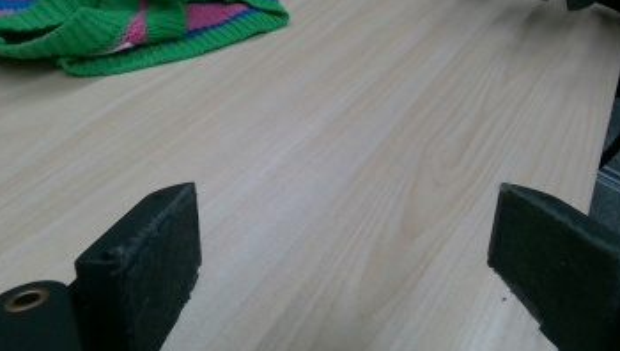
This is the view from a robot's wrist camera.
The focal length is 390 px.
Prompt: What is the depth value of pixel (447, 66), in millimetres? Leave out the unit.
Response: 261

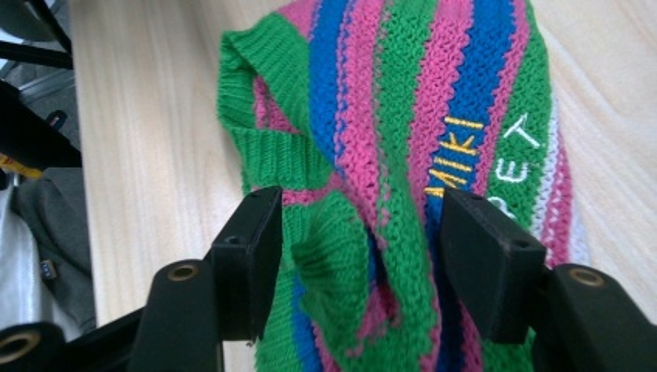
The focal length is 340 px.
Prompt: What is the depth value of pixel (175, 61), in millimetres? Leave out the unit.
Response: 191

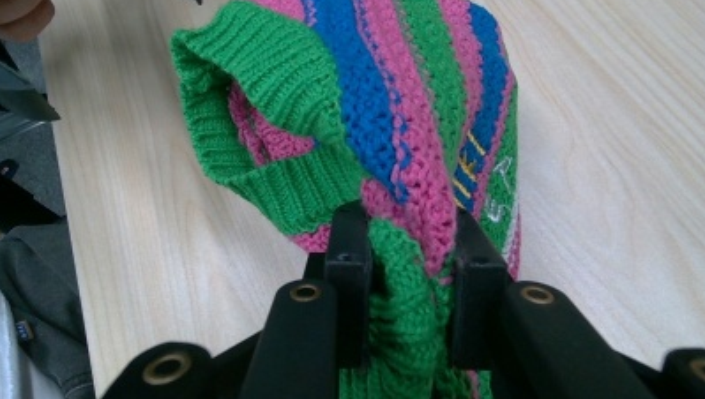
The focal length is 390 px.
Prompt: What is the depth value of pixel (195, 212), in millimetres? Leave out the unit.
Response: 205

